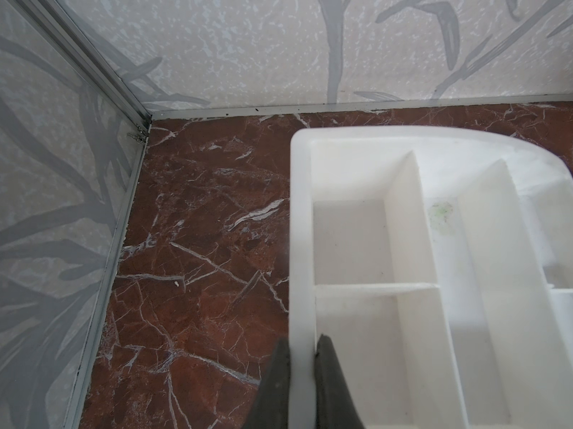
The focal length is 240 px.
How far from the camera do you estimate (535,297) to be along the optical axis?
0.381 ft

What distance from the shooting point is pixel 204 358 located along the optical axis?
0.334 m

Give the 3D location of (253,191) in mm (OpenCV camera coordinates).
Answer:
(-53, -36, 411)

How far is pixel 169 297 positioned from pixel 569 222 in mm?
431

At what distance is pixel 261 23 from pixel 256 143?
6.63 inches

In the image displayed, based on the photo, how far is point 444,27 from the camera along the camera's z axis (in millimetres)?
348

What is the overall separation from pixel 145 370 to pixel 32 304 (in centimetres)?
16.8

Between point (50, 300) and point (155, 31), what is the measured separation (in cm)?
39.5

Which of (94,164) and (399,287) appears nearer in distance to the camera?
(399,287)

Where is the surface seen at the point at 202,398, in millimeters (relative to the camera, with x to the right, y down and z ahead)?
(-106, 221, 319)

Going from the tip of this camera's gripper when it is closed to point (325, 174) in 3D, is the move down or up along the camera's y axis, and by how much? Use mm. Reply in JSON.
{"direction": "up", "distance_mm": 73}

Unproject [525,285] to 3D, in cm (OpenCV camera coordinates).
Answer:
(13.0, 3.6, 12.1)

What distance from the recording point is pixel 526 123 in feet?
1.307

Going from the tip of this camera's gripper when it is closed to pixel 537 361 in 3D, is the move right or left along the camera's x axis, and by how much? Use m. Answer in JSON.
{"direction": "right", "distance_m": 0.120}

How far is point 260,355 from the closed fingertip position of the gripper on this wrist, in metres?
0.267

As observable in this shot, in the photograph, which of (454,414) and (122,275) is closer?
(454,414)

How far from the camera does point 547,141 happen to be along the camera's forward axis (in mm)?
383

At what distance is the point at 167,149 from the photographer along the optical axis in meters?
0.461

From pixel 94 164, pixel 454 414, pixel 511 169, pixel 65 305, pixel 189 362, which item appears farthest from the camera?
pixel 94 164

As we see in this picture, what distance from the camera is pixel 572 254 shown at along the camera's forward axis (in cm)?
13.4

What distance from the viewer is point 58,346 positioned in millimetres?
373

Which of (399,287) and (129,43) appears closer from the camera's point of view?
(399,287)

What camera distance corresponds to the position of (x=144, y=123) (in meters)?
0.508

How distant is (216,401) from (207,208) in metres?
0.255

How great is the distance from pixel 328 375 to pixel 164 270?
0.369 meters

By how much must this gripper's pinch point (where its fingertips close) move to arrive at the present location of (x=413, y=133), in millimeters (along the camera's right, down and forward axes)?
(65, -94, 37)

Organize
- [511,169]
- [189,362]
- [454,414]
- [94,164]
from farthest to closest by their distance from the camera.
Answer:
[94,164] > [189,362] > [511,169] > [454,414]
